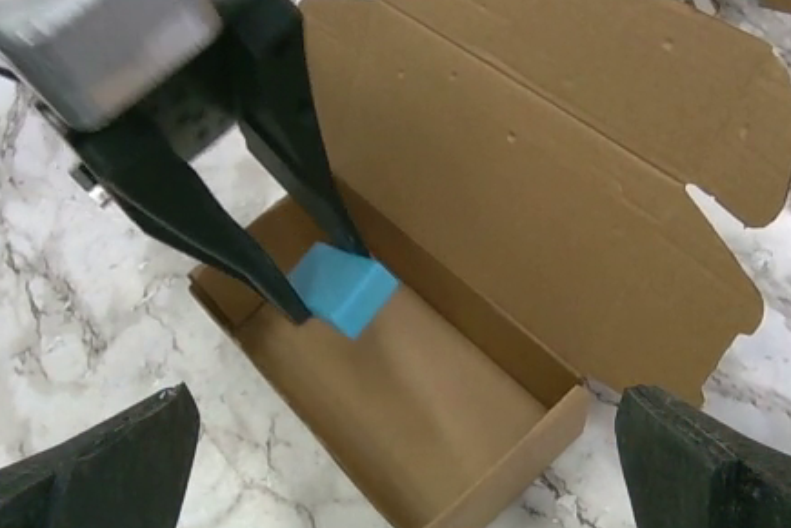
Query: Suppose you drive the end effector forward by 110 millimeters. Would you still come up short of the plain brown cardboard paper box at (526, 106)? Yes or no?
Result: yes
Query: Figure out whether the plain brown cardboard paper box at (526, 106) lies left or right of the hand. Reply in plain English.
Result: It's right for the plain brown cardboard paper box at (526, 106).
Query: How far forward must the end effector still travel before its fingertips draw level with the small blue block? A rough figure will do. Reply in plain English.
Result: I'd say 107 millimeters.
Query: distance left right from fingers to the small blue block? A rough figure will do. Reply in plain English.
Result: That's 30 millimeters left.
